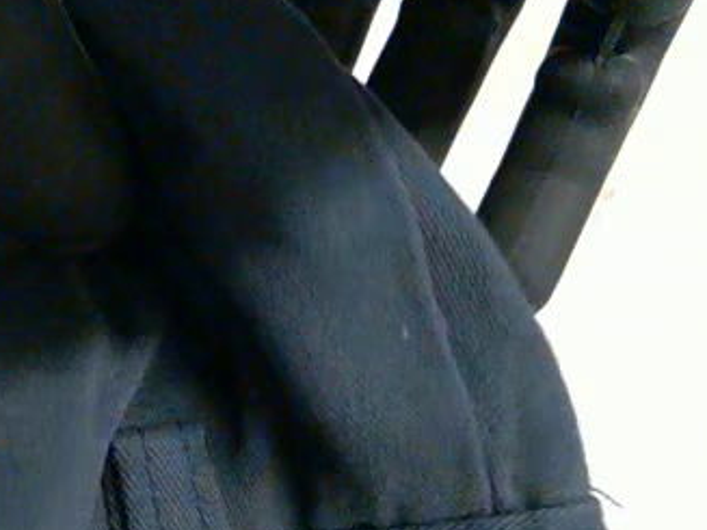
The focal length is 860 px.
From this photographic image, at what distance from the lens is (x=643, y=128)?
61.3 centimetres

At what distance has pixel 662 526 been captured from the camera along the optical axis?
62.6 cm

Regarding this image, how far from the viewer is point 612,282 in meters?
0.63

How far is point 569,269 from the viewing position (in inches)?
24.98

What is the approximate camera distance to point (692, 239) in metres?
0.61

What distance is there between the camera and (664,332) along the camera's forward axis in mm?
619

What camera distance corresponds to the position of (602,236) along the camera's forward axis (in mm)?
626

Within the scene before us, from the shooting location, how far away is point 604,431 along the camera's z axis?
0.63m
